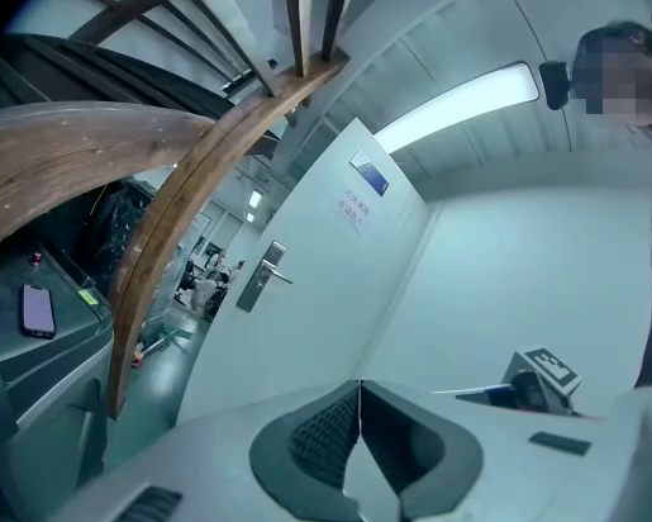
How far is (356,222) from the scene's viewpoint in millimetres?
1086

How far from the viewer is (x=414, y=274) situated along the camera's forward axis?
121.7 centimetres

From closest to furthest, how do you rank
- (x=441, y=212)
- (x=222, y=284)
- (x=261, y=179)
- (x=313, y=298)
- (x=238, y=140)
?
(x=238, y=140)
(x=313, y=298)
(x=441, y=212)
(x=222, y=284)
(x=261, y=179)

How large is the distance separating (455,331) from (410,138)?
1.318 meters

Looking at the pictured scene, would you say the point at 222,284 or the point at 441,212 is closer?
the point at 441,212

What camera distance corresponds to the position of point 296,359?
966mm

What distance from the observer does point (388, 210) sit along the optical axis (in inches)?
46.63

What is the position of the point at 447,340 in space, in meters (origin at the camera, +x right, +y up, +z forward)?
(0.633, -0.411, 0.821)

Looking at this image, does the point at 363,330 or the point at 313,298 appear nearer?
the point at 313,298

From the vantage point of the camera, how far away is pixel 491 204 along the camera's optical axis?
1.000 m

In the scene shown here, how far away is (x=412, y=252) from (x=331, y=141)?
1711 mm

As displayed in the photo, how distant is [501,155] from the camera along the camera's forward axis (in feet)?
3.543

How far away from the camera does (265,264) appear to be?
2.879ft

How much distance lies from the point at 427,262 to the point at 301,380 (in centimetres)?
110.3

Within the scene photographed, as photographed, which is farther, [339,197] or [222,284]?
[222,284]

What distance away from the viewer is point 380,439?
0.070m

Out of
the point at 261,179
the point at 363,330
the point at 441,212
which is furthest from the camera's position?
the point at 261,179

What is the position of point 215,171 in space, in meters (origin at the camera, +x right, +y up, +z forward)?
(-0.469, 0.380, 0.749)

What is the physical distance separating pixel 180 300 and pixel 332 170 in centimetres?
358.6

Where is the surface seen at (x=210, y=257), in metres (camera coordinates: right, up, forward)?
(-3.090, 0.137, 4.893)

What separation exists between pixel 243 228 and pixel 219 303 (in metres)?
2.491

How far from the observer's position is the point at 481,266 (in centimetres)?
87.2

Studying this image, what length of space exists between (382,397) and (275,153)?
3.038m
